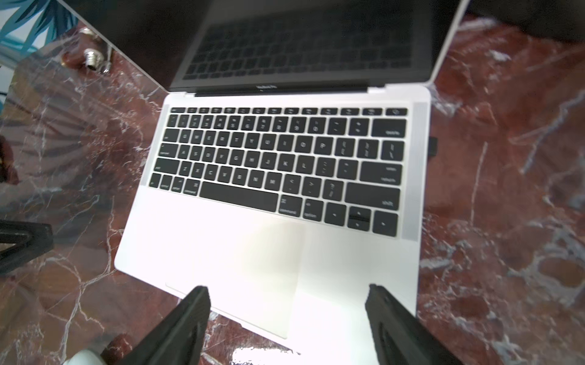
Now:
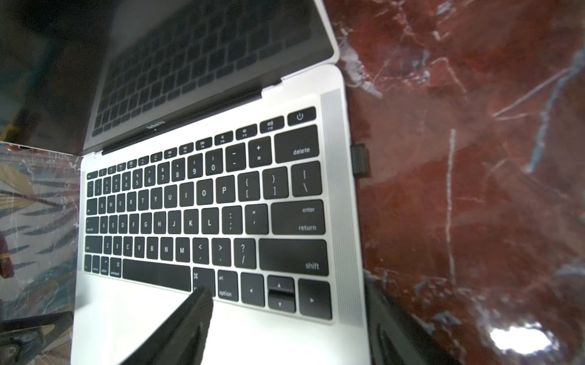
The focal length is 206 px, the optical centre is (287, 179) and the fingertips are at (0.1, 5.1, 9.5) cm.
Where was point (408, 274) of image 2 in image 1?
[444, 217]
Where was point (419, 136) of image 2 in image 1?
[466, 142]
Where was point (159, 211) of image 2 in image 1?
[253, 150]
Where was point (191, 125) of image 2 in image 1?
[298, 95]
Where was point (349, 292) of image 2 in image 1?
[411, 222]
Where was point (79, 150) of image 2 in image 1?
[164, 86]
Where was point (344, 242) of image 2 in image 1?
[413, 192]
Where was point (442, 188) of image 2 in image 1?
[474, 173]
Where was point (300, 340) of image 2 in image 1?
[369, 248]
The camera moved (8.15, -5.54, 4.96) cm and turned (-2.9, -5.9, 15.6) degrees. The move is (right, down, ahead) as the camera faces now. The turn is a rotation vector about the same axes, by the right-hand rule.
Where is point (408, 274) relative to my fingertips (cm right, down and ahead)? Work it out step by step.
Same point in image 1: (444, 217)
Lens distortion: small
With the camera's turn undone = (444, 217) rotated by (2.9, 5.9, -15.6) degrees = (483, 159)
Disparity in y = 159 - 274 = -115 px
Pixels from centre = 159 - 179 = -20 px
Depth = (focal length * move down - pixels from centre * move ahead) / disparity = (206 * (-5.54) - (-20) * 4.96) / (-115) = (-1141.24 - (-99.2)) / (-115) = -1042.04 / (-115) = 9.1 cm
Right of the camera ≈ 5.3 cm
Down from the camera ≈ 3.9 cm
From the fingertips = (right, down, depth) - fingertips = (5.3, 3.9, 9.1) - (0.1, 5.1, 9.5) = (5.2, -1.2, -0.4) cm
Would closing now pinch that exact spot? no
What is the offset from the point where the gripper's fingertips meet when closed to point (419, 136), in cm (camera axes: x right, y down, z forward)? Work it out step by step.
Same point in image 1: (466, 142)
Lens distortion: small
With the camera's turn undone = (466, 142) rotated by (2.9, 5.9, -15.6) degrees = (490, 71)
Disparity in x = 490 - 419 = 71 px
Pixels from centre = 490 - 287 = 203 px
Depth = (focal length * move right - pixels from centre * move ahead) / disparity = (206 * 8.15 - 203 * 4.96) / 71 = (1678.9 - 1006.88) / 71 = 672.02 / 71 = 9.5 cm
Right of the camera = (x - centre x) * depth / focal length = (419 - 287) * 9.5 / 206 = 6.1 cm
Down from the camera = (y - centre y) * depth / focal length = (136 - 179) * 9.5 / 206 = -2.0 cm
From the fingertips = (right, down, depth) - fingertips = (6.1, -2.0, 9.5) - (0.1, 5.1, 9.5) = (6.0, -7.1, 0.0) cm
Would closing now pinch that exact spot? no
